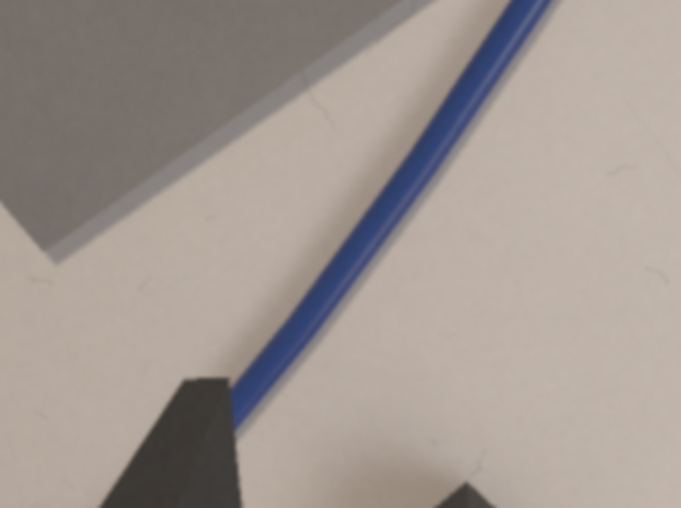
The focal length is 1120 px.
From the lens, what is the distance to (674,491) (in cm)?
23.5

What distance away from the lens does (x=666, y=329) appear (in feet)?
0.732

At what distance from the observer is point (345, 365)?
0.230 m

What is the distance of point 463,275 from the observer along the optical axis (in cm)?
22.2

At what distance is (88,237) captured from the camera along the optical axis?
225mm

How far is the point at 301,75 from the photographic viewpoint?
8.35 inches

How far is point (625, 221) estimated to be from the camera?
0.216 m

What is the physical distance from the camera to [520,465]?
0.235 meters
